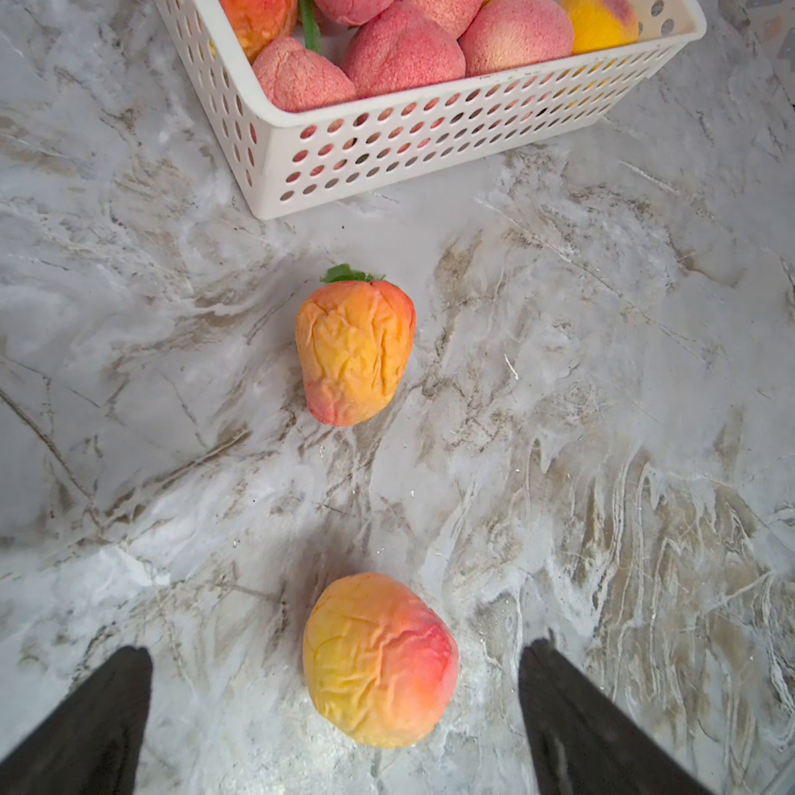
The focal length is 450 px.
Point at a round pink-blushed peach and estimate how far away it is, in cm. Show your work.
Location: (402, 53)
Edge pixels: (344, 56), (450, 35)
Size in the image = sqrt((450 - 344)^2 + (56 - 35)^2) = 108 px
True size: about 5.8 cm
Depth = focal length * true size / size in the image = 450 * 5.8 / 108 = 24.2 cm
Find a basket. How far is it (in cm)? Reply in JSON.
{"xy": [309, 158], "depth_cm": 22.2}
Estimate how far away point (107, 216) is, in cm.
23.8
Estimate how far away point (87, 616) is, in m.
0.201
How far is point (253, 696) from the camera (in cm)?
21.5
